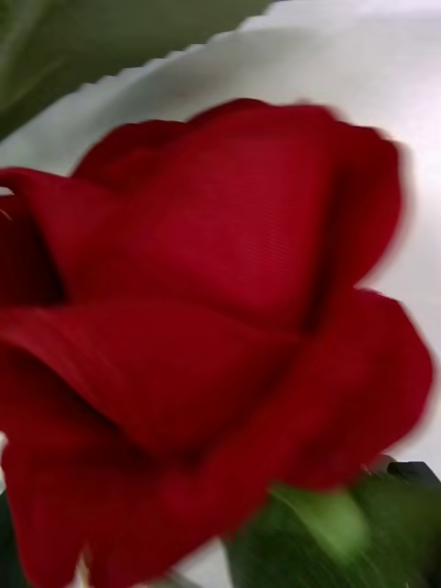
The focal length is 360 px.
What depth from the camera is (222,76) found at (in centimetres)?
9.4

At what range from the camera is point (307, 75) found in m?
0.092

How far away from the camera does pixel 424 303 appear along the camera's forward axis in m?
0.102

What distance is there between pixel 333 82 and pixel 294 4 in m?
0.021

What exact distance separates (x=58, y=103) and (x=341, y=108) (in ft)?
0.254

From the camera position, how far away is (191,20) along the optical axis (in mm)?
91

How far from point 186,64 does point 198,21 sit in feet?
0.033

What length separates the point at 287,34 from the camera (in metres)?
0.090

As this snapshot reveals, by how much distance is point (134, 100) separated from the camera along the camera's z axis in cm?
9.8

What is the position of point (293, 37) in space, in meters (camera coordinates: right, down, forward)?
(0.020, -0.065, 0.090)

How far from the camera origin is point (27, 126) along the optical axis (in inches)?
4.01

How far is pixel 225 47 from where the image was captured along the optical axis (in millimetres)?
93

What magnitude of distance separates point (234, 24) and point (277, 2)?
1.1 cm

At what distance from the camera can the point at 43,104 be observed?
10.0 cm

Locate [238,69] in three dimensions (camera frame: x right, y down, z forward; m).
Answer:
(0.006, -0.059, 0.093)

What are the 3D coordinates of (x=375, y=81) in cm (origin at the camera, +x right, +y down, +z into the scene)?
(4.0, -5.4, 9.0)

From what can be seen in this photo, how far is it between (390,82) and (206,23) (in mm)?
49
